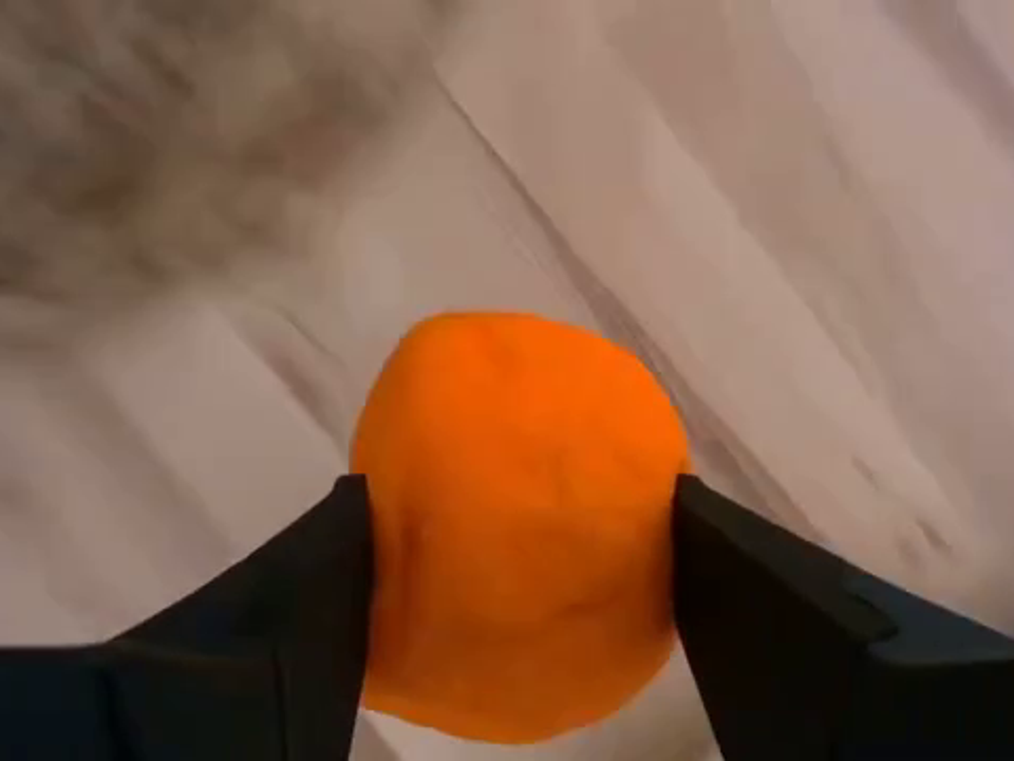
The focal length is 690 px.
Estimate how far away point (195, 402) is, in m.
0.202
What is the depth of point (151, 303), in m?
0.199
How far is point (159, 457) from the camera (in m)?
0.202
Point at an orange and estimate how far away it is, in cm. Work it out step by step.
Pixel: (520, 453)
Endpoints: (373, 515), (670, 544)
Span in pixels = √((670 - 373)² + (544 - 515)²) = 298 px
Actual span ≈ 4.1 cm
Distance from the camera = focal length × actual span / span in pixels = 690 × 4.1 / 298 = 9.5 cm
